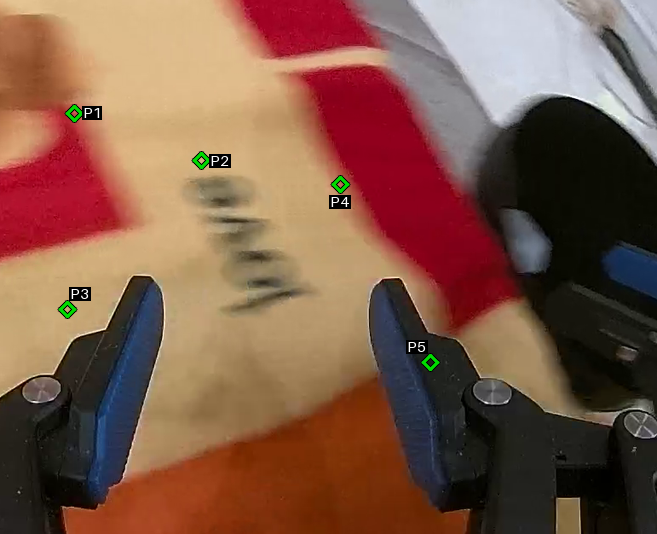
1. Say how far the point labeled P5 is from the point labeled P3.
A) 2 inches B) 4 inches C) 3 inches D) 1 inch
B
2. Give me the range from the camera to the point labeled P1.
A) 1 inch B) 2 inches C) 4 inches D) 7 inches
D
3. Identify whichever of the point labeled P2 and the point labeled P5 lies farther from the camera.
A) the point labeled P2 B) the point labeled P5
A
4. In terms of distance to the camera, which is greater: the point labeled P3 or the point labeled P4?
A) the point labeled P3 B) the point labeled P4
B
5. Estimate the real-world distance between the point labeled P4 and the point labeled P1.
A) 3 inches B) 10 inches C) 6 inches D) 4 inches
D
